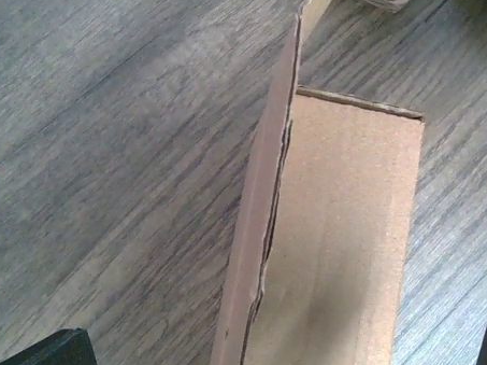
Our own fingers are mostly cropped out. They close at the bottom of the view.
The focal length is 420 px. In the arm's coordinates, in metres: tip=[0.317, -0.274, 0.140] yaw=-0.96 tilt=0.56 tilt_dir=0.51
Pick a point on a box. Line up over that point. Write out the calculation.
Box: pixel (303, 342)
Going straight down, the gripper lands at: (280, 326)
Offset right in the picture ~ 0.007 m
Offset up in the picture ~ -0.005 m
Picture right, in the arm's axes = (cos(yaw), sin(yaw)) = (cos(-0.96), sin(-0.96)) = (0.574, -0.819)
Picture up, in the arm's axes = (-sin(yaw), cos(yaw)) = (0.819, 0.574)
Move = offset right * picture right + offset up * picture up = 0.007 * (0.574, -0.819) + (-0.005) * (0.819, 0.574) = (0.000, -0.009) m
Target = tip + move = (0.317, -0.274) + (0.000, -0.009) = (0.317, -0.283) m
Distance to move = sqrt(0.000**2 + (-0.009)**2) = 0.009 m
Lined up already (within 0.02 m)? 0.009 < 0.02, so yes
